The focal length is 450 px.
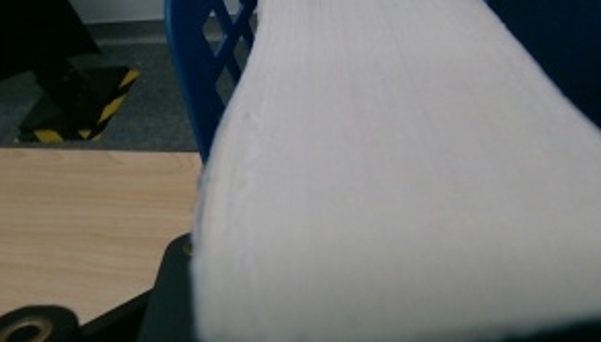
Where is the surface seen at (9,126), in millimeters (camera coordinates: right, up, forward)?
(-998, 154, 1557)

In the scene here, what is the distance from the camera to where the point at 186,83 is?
5.25 inches

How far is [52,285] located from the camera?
1.341 ft

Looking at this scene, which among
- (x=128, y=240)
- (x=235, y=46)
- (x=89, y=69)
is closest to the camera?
(x=235, y=46)

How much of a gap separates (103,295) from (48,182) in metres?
0.170

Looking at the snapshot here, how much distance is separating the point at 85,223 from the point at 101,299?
8.8 centimetres

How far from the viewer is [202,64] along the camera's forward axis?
140mm

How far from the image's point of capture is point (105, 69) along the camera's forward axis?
1.630m

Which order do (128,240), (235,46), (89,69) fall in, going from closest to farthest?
(235,46) → (128,240) → (89,69)

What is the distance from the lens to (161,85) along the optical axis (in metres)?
1.531

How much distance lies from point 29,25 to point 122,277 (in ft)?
4.088

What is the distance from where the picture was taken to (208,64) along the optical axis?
144mm

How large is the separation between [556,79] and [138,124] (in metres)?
1.393

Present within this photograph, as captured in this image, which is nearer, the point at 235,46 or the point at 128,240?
the point at 235,46

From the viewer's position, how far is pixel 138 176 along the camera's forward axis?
463mm

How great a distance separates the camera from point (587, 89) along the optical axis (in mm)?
205

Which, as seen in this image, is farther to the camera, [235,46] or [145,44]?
[145,44]

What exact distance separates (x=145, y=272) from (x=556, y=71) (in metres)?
0.345

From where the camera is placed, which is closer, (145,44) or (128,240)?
(128,240)

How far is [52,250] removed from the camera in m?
0.431

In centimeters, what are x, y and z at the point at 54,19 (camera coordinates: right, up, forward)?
(-75.1, 46.4, 136.3)

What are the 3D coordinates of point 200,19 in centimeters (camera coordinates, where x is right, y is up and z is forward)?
(-3.1, 4.7, 13.8)

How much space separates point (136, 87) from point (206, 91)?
5.041 ft
